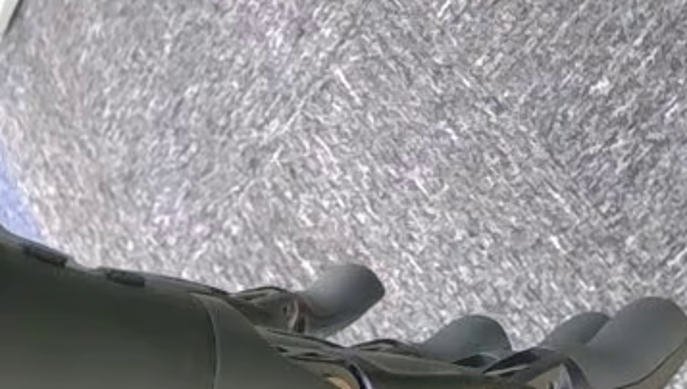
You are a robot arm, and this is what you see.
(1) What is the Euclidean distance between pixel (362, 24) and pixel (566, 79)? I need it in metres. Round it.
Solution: Roughly 0.26 m in a straight line.
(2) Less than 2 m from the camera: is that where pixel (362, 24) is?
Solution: yep
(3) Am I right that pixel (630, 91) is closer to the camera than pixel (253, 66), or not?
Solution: yep
